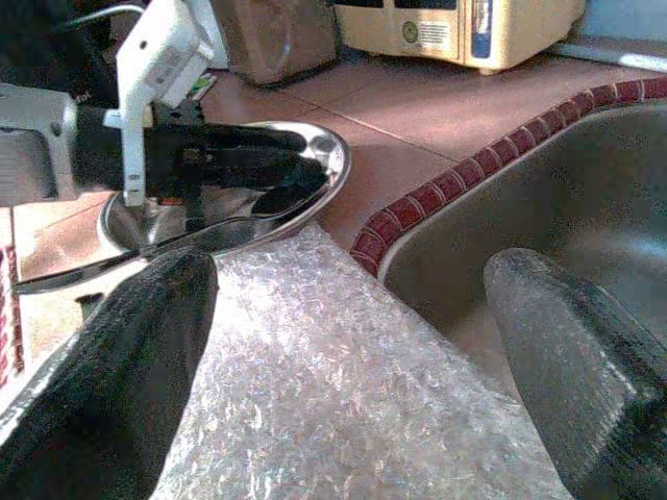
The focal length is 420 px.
> depth from camera for the point at 273,263
Options: 45 millimetres | 206 millimetres | 96 millimetres
206 millimetres
> How much extra distance from the camera does the point at 282,369 have compared with the point at 547,314?
Options: 43 millimetres | 80 millimetres
80 millimetres
> what depth is the point at 596,115 at
Options: 1472 millimetres | 703 millimetres | 336 millimetres
336 millimetres
> I'd like to know which is nearer the camera: the point at 386,436 or the point at 644,141.
Options: the point at 386,436 | the point at 644,141
the point at 386,436
> What's the range from the camera to the point at 119,239?
Options: 545 millimetres | 251 millimetres | 1182 millimetres
251 millimetres
